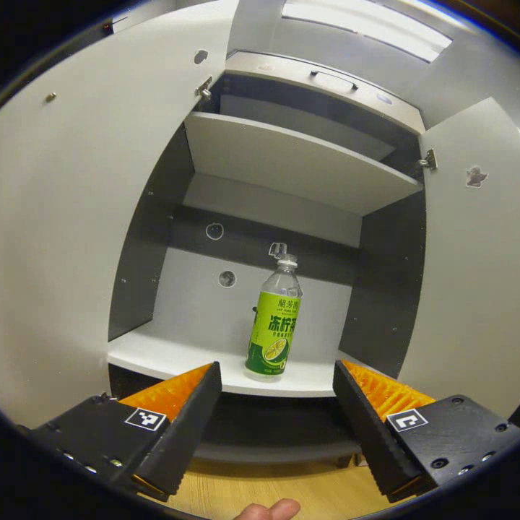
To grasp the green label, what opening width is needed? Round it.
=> My estimate is 5cm.
